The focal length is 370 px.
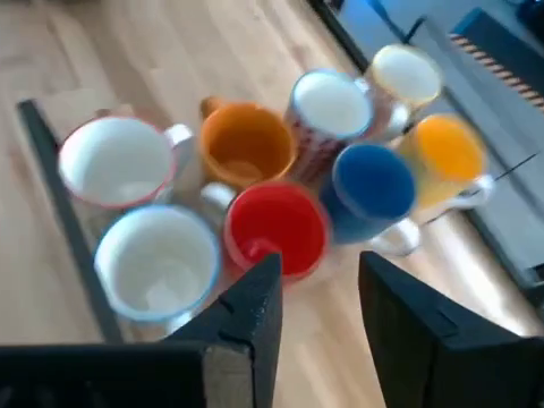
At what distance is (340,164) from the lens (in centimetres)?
35.4

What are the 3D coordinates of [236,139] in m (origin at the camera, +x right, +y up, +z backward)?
(-0.038, 0.068, -0.396)

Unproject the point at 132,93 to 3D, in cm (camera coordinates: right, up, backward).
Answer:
(-18.6, 14.8, -50.0)

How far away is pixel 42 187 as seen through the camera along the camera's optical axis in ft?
1.382

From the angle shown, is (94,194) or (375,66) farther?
(375,66)

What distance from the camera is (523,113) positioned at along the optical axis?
2.186m

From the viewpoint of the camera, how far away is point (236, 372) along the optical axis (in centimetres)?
4.6

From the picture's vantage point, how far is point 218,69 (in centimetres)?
55.1

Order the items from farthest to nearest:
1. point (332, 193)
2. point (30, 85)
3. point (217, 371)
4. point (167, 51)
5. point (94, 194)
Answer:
1. point (167, 51)
2. point (30, 85)
3. point (332, 193)
4. point (94, 194)
5. point (217, 371)

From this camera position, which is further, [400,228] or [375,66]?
[375,66]

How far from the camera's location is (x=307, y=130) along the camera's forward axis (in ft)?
1.171

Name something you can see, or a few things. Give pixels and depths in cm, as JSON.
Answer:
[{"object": "yellow-orange mug", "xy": [447, 147], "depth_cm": 39.0}, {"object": "blue mug", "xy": [373, 181], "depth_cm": 38.4}, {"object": "orange mug", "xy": [246, 142], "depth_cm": 40.1}, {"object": "dark rail", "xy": [61, 210], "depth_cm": 41.4}, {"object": "cream mug", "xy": [407, 74], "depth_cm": 41.5}, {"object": "red mug", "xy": [277, 227], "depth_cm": 34.1}]

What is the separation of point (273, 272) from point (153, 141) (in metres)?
0.251

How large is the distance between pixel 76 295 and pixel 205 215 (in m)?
0.153

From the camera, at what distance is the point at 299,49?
60.8 centimetres

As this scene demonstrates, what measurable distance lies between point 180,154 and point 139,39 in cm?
29.8

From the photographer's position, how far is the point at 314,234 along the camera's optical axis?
1.041 feet

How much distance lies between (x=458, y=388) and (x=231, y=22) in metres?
0.639
